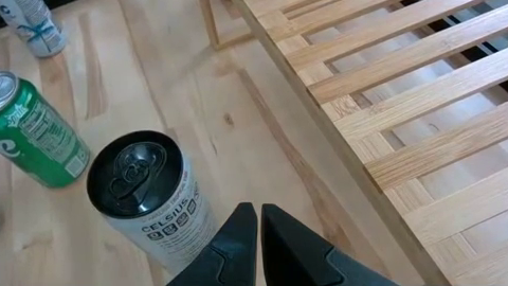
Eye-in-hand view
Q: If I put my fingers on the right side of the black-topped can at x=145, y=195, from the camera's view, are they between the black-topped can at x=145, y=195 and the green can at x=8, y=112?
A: no
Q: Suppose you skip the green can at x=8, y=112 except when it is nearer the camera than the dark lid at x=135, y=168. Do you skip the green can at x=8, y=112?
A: yes
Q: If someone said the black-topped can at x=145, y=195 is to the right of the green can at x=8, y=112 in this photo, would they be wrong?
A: no
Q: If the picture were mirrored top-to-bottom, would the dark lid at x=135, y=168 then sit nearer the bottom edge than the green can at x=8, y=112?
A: no
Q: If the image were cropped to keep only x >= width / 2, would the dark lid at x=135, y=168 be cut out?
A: yes
